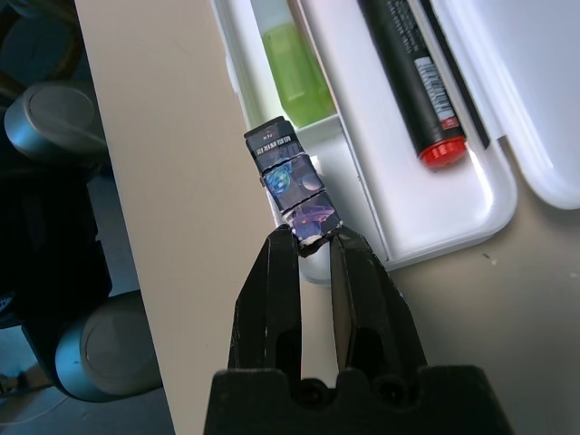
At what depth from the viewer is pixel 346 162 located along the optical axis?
0.520 ft

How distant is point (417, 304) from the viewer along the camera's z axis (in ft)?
0.468

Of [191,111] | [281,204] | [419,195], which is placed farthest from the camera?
[191,111]

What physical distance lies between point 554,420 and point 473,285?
51 mm

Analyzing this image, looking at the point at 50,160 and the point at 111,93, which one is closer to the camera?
the point at 111,93

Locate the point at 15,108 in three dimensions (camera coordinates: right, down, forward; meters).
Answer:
(-0.258, -0.105, 0.341)

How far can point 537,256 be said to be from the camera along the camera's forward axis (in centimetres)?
13.3

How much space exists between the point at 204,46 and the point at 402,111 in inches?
4.53

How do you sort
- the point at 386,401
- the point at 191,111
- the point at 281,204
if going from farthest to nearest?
the point at 191,111, the point at 281,204, the point at 386,401

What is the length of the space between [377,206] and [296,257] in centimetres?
6.3

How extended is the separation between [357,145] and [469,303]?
0.258 ft

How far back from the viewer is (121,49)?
20.8 cm

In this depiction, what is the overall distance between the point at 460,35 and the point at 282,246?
105 millimetres

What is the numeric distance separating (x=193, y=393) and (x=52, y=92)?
0.344m

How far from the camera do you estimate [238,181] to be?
0.572ft

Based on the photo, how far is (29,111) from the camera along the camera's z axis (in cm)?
34.1

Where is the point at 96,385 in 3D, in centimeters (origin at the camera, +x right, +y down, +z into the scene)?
(-15.2, 13.5, 28.6)

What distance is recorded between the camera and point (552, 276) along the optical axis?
0.131 metres

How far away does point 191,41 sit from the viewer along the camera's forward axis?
19.5 cm

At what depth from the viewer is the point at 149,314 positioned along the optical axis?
17.9cm

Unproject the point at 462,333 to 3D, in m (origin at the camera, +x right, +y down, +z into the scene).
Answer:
(0.068, 0.045, 0.136)
